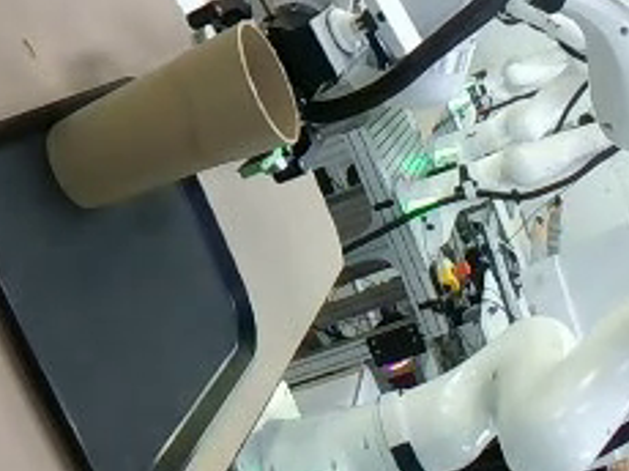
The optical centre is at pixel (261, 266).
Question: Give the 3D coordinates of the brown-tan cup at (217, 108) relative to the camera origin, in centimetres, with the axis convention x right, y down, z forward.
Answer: -2.6, -9.6, 60.2

